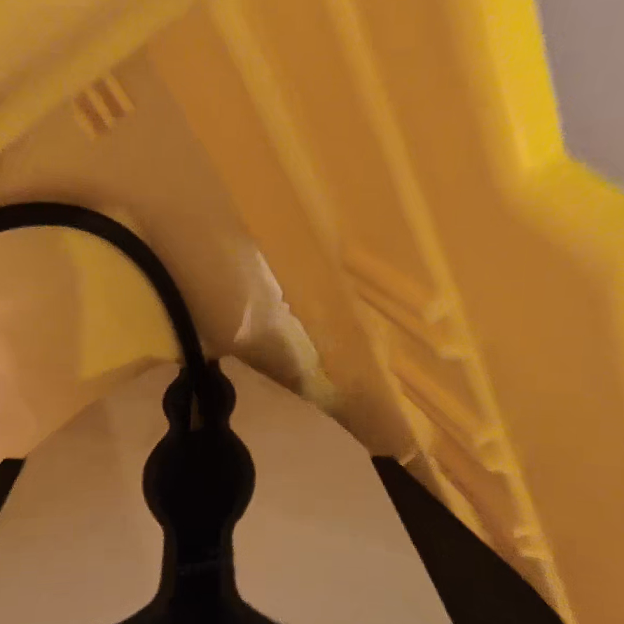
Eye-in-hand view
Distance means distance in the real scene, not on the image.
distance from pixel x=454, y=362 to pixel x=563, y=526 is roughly 1.1 in
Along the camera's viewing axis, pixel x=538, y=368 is 2.6 in out.
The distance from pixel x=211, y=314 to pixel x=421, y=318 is 3.0 in.
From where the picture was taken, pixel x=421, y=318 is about 3.2 in away.
